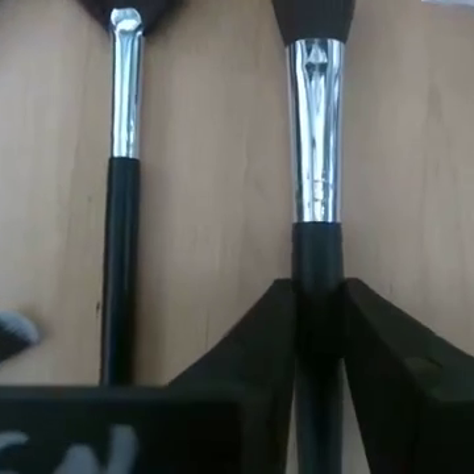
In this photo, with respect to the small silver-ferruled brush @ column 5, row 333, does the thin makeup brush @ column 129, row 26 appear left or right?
Right.
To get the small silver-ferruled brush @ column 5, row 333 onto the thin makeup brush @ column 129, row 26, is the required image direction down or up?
Up.
